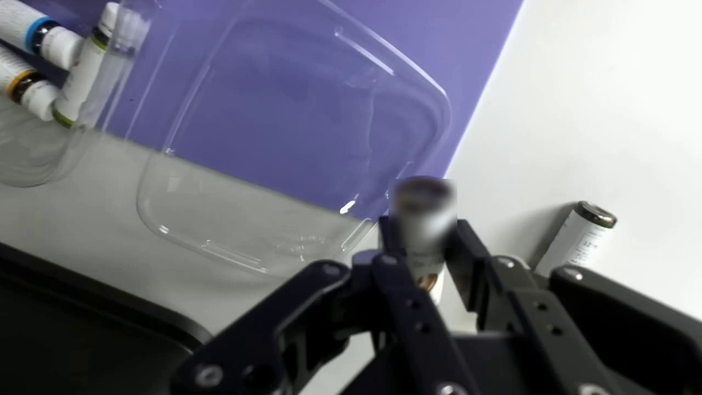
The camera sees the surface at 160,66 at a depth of 248 mm.
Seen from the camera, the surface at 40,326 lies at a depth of 312 mm.
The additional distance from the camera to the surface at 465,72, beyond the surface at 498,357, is 146 mm.
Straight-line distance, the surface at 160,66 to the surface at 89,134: 70 mm.
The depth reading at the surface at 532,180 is 259 mm.
